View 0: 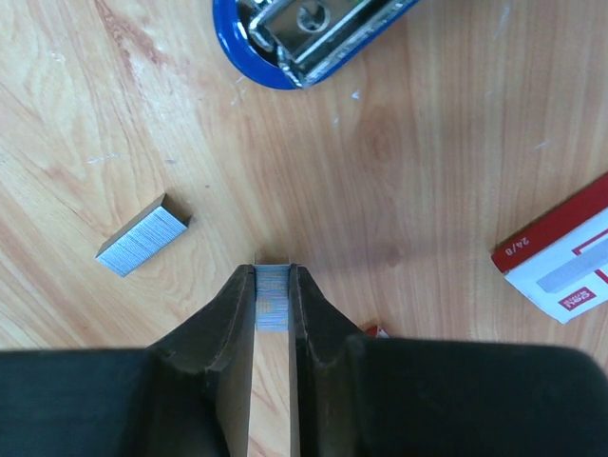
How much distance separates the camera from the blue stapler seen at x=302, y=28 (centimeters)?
7.5

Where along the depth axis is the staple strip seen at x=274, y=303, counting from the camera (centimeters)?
15.0

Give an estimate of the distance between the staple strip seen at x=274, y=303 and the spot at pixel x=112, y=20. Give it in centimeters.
10.3

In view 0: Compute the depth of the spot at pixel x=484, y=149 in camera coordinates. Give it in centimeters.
12.9

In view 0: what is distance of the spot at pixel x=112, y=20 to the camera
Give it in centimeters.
10.0

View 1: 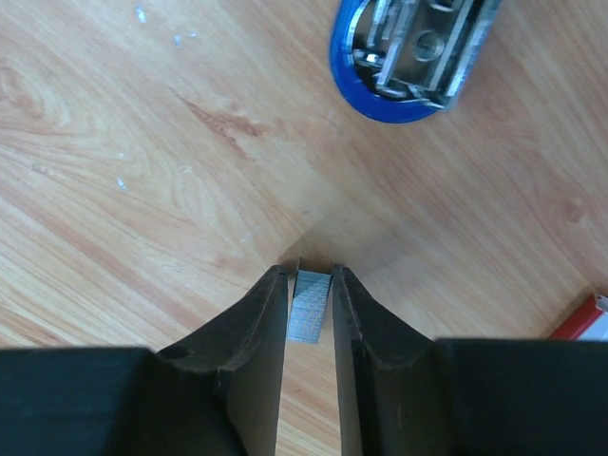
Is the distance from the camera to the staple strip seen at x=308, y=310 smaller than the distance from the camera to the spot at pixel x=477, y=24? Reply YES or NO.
NO

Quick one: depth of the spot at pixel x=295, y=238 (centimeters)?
14.3

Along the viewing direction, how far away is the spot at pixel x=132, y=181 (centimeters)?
13.6

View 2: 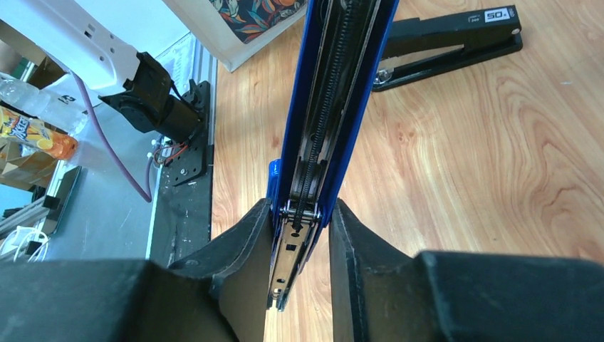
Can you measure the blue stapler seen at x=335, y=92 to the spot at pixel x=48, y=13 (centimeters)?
36.8

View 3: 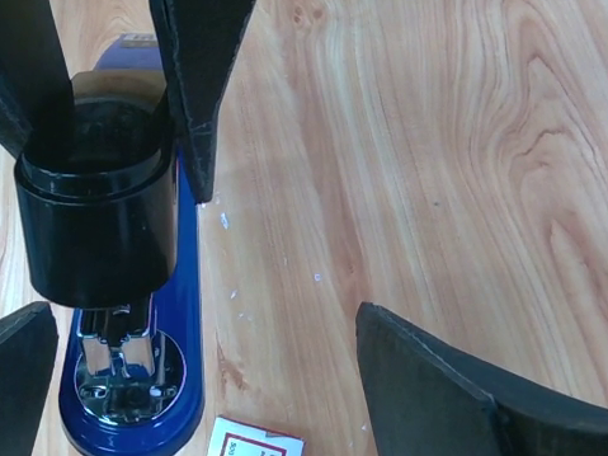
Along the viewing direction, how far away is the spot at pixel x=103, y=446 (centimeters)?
11.4

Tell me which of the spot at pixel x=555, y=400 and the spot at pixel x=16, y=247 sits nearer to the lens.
spot at pixel x=555, y=400

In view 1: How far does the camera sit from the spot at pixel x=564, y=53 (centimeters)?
10.4

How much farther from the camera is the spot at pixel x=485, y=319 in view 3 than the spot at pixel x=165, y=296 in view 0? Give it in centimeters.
9.0

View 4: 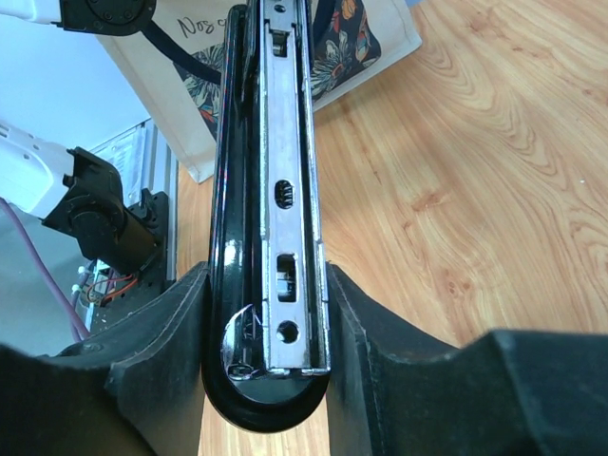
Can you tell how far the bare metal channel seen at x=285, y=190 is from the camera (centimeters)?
13.1

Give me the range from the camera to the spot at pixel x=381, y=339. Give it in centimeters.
8.1

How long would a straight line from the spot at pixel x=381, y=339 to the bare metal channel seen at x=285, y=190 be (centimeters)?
6.3

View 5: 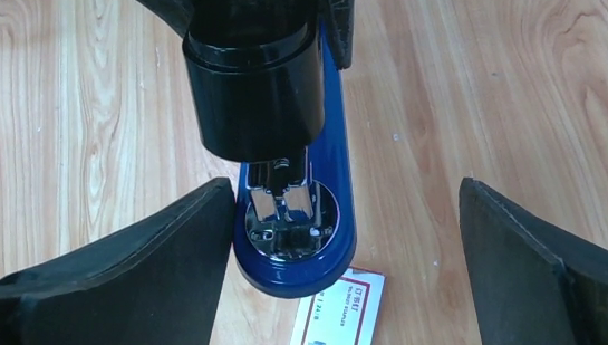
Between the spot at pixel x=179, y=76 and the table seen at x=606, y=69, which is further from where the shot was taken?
spot at pixel x=179, y=76

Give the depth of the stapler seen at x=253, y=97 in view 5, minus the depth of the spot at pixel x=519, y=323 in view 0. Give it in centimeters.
-9.0

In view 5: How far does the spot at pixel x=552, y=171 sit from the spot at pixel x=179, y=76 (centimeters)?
21.8

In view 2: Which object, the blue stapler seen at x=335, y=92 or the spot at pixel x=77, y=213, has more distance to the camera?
spot at pixel x=77, y=213

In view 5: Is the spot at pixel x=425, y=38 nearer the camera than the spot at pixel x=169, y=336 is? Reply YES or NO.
NO

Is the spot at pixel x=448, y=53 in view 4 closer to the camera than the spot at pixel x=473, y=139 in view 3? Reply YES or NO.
NO

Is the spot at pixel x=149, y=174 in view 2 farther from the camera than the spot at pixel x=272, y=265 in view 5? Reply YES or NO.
YES

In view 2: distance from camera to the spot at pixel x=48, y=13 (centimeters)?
30.9

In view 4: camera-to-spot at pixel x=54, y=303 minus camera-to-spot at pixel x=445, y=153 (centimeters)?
10.3

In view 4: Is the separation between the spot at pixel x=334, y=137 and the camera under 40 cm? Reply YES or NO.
NO

